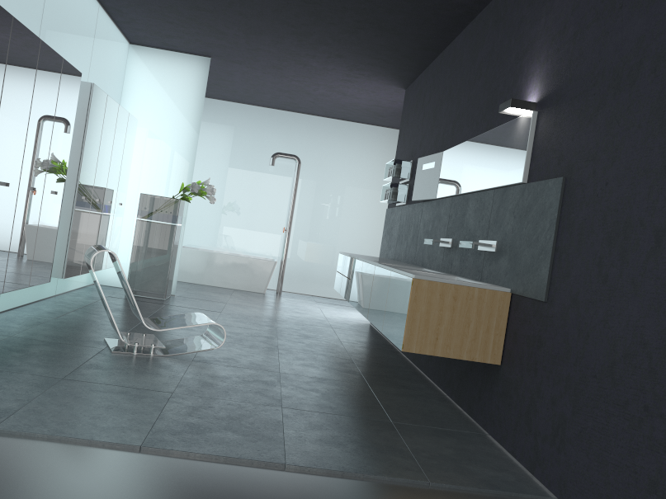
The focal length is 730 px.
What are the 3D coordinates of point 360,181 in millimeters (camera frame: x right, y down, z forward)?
(578, -1456, 15515)

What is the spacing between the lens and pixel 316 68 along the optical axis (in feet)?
36.6

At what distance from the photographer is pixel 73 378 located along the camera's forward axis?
5157 millimetres

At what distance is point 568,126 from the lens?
4725mm

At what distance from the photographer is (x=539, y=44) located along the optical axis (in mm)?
5528

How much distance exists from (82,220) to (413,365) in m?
4.19

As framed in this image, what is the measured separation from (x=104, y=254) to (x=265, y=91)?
509 cm

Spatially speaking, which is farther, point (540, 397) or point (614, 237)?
point (540, 397)

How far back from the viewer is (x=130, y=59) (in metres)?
11.3

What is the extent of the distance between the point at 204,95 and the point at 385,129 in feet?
17.0

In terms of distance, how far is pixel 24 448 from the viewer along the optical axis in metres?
3.68

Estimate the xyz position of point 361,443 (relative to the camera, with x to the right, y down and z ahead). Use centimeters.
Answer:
(18, 122, 464)

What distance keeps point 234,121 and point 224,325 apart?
23.8 ft

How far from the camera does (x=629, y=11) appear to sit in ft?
13.4

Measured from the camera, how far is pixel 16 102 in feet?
19.5

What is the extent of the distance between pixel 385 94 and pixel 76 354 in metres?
7.74

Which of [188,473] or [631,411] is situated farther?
[188,473]

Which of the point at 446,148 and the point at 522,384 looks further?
the point at 446,148

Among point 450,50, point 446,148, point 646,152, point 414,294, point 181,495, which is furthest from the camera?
point 450,50

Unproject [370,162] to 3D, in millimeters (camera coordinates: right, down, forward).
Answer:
(789, -1859, 15517)

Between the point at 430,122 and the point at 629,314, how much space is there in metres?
6.00

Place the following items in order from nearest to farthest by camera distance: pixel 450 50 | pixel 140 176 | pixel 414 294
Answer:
1. pixel 414 294
2. pixel 450 50
3. pixel 140 176

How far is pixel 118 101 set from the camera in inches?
439
